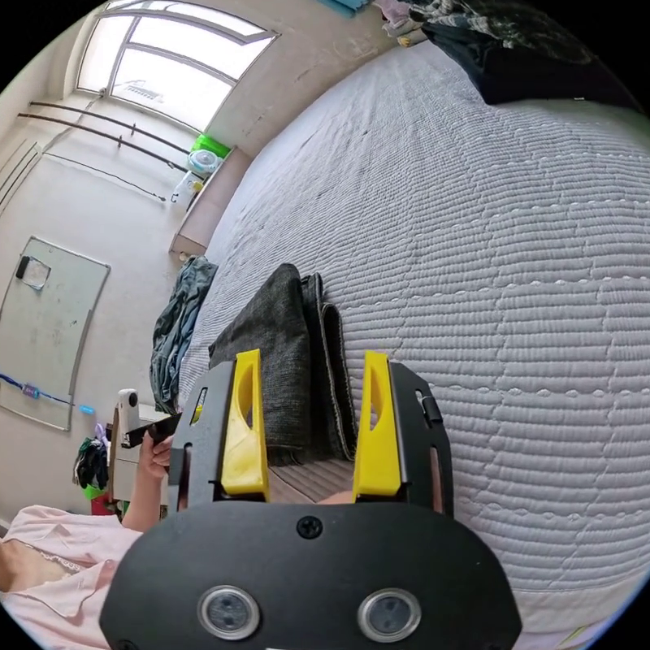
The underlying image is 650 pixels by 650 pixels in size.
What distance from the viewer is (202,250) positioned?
1.654 meters

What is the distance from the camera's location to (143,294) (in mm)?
1508

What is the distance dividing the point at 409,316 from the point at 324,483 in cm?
17.1

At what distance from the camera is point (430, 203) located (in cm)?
21.7

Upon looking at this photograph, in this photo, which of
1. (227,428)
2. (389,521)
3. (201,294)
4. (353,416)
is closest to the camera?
(389,521)

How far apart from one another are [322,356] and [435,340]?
0.324 ft

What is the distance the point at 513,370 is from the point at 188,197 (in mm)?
2432

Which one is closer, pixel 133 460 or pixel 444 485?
pixel 444 485

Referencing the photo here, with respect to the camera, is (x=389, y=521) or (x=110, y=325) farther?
(x=110, y=325)

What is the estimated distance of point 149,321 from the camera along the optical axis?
4.989 ft

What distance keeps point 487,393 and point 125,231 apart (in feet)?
7.867

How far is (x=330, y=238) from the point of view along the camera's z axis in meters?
0.332

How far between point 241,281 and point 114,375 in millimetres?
1661

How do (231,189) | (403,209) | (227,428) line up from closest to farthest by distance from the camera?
(227,428) → (403,209) → (231,189)

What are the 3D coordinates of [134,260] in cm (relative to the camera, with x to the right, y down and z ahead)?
(-158.2, -58.9, 147.2)

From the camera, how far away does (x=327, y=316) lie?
23.8 cm

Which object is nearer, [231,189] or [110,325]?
[110,325]

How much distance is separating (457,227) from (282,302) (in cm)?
18.2

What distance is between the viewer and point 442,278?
17.7 centimetres

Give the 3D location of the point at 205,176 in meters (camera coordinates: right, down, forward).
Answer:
(-1.093, -1.435, 1.739)

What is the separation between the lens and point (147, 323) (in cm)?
150.5

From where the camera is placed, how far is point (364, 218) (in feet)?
0.961

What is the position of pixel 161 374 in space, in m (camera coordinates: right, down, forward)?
(-0.668, 0.187, 0.767)
